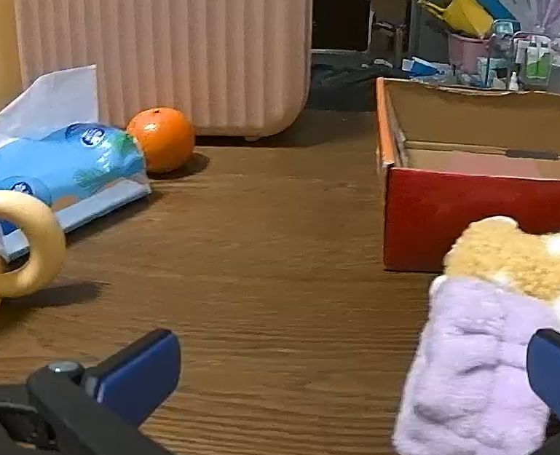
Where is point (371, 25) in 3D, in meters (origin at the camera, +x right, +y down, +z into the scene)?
(0.774, -1.771, 4.489)

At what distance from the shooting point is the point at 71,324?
0.30 metres

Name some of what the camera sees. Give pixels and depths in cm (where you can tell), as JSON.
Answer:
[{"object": "brown wooden worktop", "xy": [250, 268], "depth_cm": 34.8}, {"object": "fluffy lilac towel roll", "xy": [472, 374], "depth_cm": 19.1}, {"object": "tan-and-white plush hamster", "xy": [553, 272], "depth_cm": 24.6}, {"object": "open red cardboard box", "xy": [542, 221]}]

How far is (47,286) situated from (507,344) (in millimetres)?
272

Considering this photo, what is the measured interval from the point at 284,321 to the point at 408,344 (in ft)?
0.23

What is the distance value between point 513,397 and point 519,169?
1.155ft

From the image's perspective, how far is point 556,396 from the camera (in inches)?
4.37

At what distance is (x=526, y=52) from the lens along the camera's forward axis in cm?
177.1

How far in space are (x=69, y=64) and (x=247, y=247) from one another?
293 mm

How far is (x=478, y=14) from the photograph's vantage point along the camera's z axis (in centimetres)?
236.5

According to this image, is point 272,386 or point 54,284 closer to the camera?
point 272,386

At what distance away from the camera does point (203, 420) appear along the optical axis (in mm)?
237

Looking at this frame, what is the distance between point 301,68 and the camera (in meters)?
0.51

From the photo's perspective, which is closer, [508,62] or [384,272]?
[384,272]

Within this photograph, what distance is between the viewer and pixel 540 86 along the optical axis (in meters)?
1.88

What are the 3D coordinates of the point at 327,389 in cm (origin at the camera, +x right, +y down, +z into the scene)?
(2.1, 7.8, 25.3)

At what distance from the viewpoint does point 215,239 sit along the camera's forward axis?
378 millimetres
